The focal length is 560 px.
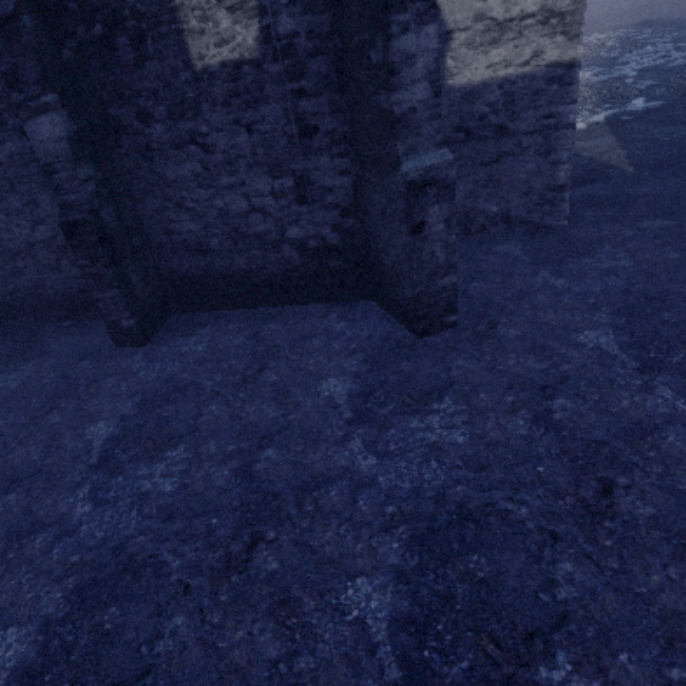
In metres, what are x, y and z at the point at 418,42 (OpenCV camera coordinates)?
(0.75, -3.16, 6.70)

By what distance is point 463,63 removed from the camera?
9.93 meters

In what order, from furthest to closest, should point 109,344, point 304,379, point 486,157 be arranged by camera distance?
point 486,157 > point 109,344 > point 304,379

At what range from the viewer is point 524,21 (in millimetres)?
9536

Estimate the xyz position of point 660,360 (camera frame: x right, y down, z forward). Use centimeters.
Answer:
(360, 27, 691)

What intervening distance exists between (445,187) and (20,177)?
7.28m

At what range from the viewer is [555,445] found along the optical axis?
588cm

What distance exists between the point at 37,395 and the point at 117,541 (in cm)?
422

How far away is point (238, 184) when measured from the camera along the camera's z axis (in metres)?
9.00

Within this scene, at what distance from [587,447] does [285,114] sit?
595cm

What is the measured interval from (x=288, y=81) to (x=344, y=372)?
4036 millimetres

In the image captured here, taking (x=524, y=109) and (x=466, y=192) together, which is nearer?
(x=524, y=109)

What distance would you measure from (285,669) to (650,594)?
2851 mm

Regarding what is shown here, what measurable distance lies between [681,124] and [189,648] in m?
15.9

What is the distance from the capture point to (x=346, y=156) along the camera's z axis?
8.51 metres

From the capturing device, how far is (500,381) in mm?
7015

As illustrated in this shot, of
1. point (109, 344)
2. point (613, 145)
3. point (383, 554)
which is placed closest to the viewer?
point (383, 554)

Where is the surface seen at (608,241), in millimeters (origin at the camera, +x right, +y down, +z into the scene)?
(4234, -1532, 9983)

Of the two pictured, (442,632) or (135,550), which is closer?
(442,632)

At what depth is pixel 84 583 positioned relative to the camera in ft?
16.5

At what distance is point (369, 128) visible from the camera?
7688 mm

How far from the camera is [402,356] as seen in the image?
785cm

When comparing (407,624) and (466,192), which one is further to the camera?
(466,192)
